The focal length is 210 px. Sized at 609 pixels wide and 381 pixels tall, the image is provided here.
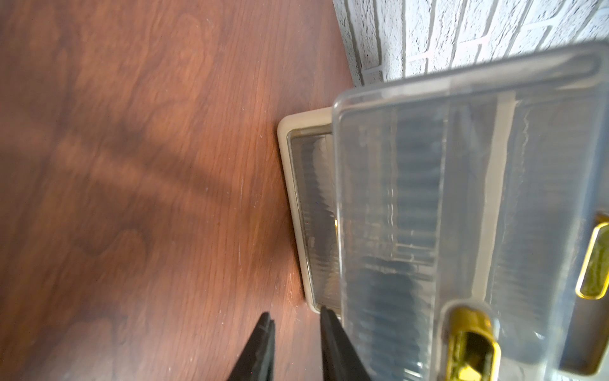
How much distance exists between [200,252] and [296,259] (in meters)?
0.126

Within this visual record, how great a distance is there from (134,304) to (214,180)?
69 mm

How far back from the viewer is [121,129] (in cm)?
8.9

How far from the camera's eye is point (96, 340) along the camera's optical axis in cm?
8.1

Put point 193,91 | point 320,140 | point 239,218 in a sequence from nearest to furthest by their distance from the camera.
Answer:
point 193,91
point 239,218
point 320,140

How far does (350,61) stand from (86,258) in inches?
20.74

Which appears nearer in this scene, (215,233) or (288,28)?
(215,233)

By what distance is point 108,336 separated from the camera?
0.085 m

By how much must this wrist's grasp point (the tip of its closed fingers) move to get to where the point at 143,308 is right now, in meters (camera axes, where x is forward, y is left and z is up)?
(0.001, 0.071, 0.003)

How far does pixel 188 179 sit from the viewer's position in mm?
116

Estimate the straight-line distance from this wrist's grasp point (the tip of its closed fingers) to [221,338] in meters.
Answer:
0.075

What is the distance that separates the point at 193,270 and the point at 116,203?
0.166 ft

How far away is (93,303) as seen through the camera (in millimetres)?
81

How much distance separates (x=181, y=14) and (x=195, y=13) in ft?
0.034

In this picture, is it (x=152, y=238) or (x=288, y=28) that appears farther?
(x=288, y=28)

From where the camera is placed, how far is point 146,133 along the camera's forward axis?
0.097 metres

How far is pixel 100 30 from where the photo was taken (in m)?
0.082

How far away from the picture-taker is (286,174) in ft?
0.652

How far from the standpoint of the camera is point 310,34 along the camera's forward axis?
26.5 cm

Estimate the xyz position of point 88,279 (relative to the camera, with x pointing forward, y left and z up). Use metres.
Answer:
(0.080, 0.079, -0.029)

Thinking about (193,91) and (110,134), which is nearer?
(110,134)

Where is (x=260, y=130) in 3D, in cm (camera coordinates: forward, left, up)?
(17.4, 3.2, 4.9)

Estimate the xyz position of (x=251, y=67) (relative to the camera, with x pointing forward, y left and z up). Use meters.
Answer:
(0.163, 0.037, 0.092)

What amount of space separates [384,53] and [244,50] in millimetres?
408

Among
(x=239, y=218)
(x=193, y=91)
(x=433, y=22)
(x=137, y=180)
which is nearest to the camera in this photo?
(x=137, y=180)

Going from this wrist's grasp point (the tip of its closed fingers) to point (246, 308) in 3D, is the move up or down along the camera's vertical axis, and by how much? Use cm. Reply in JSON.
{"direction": "down", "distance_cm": 2.9}

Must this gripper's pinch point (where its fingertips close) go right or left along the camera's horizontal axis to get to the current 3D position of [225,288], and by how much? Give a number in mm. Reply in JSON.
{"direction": "left", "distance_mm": 49}
